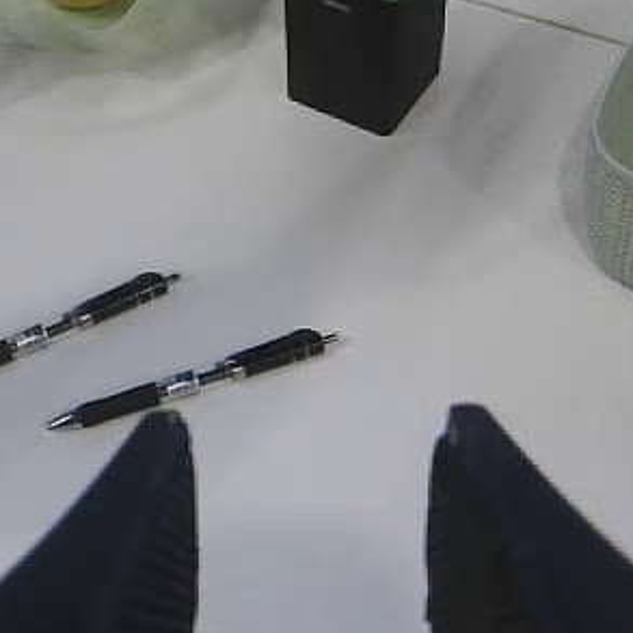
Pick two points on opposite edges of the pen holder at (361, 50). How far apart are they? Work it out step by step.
Real size ≈ 9.9 cm
Opposite edges: (285, 11), (444, 27)
Size in the image = √((444 − 285)² + (27 − 11)²) = 160 px
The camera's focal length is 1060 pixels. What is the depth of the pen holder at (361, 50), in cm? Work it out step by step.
Distance = focal length × real size / size in the image = 1060 × 9.9 / 160 = 65.6 cm
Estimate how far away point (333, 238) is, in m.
0.59
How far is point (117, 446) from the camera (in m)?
0.51
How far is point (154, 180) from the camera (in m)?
0.62
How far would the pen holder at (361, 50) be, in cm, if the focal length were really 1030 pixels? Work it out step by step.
Distance = focal length × real size / size in the image = 1030 × 9.9 / 160 = 63.7 cm
